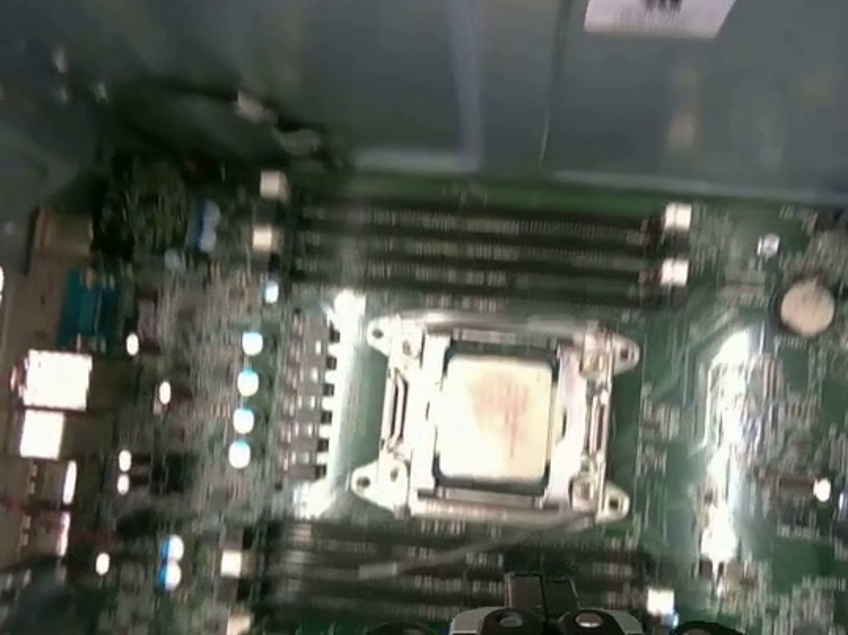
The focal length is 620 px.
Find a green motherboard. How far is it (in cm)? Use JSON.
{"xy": [755, 429], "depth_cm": 23.8}
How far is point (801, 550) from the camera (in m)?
0.234
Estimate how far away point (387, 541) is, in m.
0.233
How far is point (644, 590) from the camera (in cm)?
22.1
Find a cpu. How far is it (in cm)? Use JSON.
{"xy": [496, 415], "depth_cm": 23.0}
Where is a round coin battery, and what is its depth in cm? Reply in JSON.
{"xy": [806, 307], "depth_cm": 23.6}
